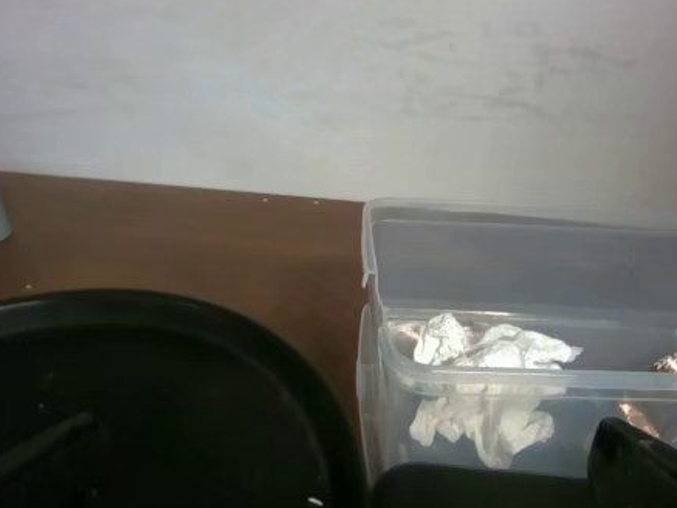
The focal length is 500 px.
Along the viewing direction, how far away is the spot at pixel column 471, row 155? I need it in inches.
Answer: 23.4 inches
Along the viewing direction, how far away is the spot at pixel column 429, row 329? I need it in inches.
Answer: 13.4 inches
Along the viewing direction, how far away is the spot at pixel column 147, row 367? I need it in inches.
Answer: 13.8 inches
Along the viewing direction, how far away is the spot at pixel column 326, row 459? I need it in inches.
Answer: 11.3 inches
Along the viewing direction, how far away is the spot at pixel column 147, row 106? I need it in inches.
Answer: 23.9 inches
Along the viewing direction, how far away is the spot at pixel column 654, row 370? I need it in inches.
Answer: 13.1 inches
